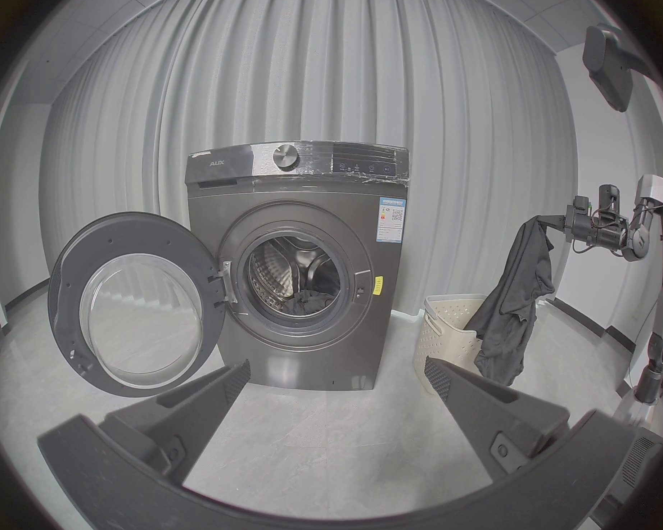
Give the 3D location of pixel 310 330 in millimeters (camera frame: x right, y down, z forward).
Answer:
(-66, 205, 564)

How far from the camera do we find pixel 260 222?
466mm

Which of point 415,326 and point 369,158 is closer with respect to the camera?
point 369,158

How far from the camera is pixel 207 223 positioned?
1.505ft

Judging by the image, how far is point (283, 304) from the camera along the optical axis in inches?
29.58

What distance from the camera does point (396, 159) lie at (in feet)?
1.319

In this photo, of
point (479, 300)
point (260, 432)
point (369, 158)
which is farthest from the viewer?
point (479, 300)

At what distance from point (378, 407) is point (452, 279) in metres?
0.958

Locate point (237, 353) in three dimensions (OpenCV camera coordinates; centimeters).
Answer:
(-34.5, 32.6, 60.3)

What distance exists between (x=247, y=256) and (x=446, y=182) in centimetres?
112.4

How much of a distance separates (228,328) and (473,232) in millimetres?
1415

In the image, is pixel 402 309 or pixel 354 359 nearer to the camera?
pixel 354 359

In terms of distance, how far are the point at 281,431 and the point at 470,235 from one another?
4.683 ft

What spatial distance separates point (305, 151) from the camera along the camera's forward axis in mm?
401

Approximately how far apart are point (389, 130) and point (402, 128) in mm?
70

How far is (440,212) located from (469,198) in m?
0.242

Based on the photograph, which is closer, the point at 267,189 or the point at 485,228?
the point at 267,189

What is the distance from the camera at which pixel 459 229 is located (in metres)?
0.996

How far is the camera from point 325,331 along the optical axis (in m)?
0.564

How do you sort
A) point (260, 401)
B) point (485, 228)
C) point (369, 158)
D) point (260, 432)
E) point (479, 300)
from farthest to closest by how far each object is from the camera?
point (485, 228) > point (479, 300) > point (260, 401) > point (260, 432) > point (369, 158)

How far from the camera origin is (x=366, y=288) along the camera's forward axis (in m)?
0.518

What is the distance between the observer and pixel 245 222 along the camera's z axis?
0.466 metres

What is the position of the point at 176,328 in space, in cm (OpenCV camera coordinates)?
(-40.1, 16.2, 38.1)
